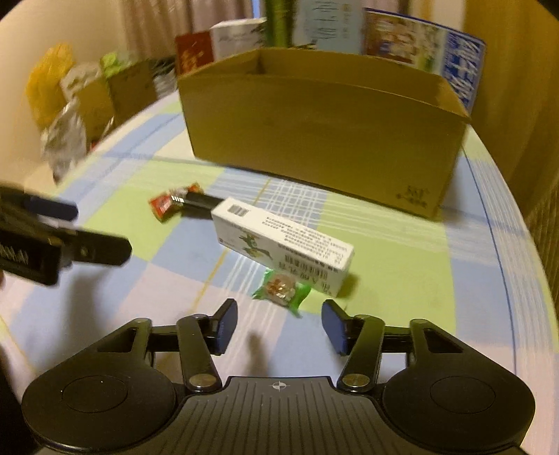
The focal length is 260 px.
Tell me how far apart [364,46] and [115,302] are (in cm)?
62.3

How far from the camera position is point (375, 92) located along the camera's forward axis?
191 mm

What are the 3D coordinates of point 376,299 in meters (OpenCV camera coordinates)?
(0.081, 0.048, 0.206)

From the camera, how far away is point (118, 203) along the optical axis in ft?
0.997

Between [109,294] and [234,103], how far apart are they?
242 mm

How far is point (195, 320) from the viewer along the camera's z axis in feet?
0.301

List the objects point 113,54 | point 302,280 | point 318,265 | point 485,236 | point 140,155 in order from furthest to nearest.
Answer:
1. point 113,54
2. point 140,155
3. point 485,236
4. point 302,280
5. point 318,265

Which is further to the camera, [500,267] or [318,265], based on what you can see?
[500,267]

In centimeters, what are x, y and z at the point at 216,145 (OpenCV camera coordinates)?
(-8.4, -12.8, 32.2)

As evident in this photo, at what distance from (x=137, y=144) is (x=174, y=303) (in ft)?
1.198

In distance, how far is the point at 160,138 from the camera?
1.388ft

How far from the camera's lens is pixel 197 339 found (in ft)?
0.255

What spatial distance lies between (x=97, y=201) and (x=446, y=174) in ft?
1.448

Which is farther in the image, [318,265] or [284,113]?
[284,113]

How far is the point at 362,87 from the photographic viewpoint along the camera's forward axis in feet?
0.638

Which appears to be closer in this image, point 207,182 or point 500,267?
point 500,267

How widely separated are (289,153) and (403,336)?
0.246m

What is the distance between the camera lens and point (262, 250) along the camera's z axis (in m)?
0.218

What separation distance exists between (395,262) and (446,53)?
1.649ft

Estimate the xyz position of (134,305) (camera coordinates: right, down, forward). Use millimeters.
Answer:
(-131, 57, 205)

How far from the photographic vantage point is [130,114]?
3.390 feet

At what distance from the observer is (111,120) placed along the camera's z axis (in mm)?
928

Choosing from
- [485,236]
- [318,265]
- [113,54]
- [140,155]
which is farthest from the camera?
[113,54]
